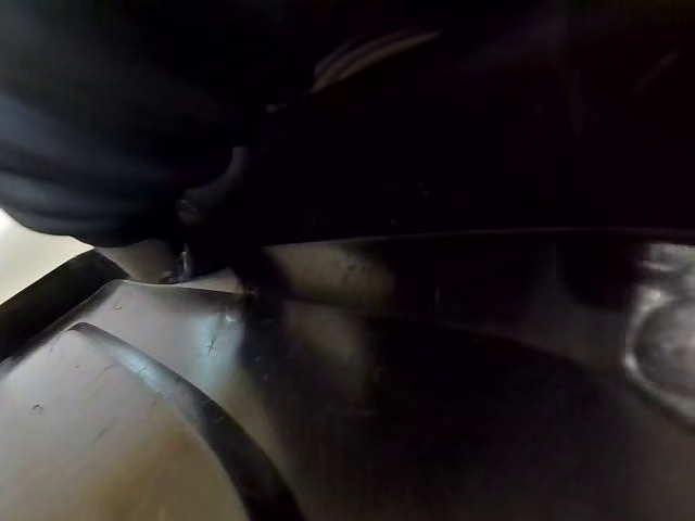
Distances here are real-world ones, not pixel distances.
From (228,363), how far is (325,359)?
30 mm

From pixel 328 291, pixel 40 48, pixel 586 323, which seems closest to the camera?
pixel 40 48

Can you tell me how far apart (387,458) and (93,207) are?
0.078 m

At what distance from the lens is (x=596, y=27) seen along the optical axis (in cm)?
6.7

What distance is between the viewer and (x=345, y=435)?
0.069 metres

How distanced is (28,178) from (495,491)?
97 mm

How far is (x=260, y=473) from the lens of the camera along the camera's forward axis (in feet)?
0.225

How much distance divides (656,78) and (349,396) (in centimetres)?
8.8

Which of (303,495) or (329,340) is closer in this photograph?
(303,495)

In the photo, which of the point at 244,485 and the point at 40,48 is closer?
the point at 40,48

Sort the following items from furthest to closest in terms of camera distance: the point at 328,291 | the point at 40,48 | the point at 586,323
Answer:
the point at 328,291 > the point at 586,323 > the point at 40,48

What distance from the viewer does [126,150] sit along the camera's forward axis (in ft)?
0.210

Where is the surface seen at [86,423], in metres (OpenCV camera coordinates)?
(-0.064, 0.038, 0.089)

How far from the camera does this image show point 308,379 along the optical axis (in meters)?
0.082

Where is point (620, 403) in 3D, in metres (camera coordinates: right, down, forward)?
(0.047, 0.020, 0.055)

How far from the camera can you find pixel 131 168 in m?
0.067

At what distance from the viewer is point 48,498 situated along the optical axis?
0.074 meters

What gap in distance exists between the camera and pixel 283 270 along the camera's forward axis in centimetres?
10.9

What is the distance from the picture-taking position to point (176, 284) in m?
0.129

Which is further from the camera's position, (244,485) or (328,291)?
(328,291)

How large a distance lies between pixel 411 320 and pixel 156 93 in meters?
0.069

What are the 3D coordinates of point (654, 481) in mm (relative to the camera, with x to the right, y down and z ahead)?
(43, 27, 45)
